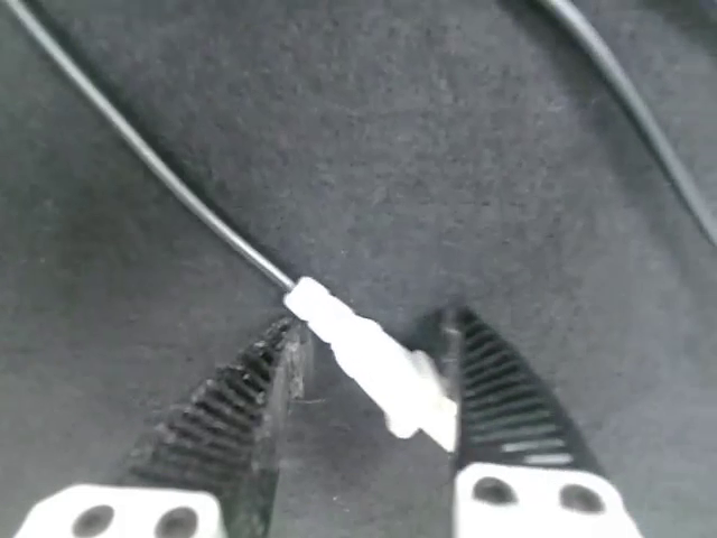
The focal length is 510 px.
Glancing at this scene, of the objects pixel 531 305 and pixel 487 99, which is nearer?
pixel 487 99

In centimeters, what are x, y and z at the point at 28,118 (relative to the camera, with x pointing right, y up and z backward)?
(-6.4, 2.8, -10.1)

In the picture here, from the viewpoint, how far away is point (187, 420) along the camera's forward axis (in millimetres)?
94

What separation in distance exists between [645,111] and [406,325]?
0.07m

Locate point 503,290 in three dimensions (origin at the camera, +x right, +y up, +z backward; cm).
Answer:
(3.5, -0.7, -11.8)

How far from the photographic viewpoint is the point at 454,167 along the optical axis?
105 mm

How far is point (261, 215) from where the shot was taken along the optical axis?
110 millimetres

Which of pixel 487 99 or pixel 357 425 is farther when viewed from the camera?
pixel 357 425

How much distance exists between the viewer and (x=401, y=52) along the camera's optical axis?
0.311 feet

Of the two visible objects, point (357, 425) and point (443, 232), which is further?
point (357, 425)

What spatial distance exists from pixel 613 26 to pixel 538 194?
3.3 centimetres

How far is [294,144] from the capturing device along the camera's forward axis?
103mm

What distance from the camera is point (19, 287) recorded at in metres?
0.12

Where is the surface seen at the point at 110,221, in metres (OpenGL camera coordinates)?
(-0.052, 0.009, -0.111)

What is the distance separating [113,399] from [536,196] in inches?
4.59

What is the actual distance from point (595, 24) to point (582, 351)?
0.07 m

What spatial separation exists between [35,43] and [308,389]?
0.10 meters

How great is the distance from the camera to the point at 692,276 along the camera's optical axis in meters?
0.12

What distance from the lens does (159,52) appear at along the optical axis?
0.312 ft

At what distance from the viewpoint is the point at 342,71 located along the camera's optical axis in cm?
9.6

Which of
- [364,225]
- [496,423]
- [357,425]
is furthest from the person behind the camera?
[357,425]

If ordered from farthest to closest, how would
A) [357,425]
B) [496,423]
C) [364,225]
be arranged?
1. [357,425]
2. [364,225]
3. [496,423]

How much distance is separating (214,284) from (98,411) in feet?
0.18
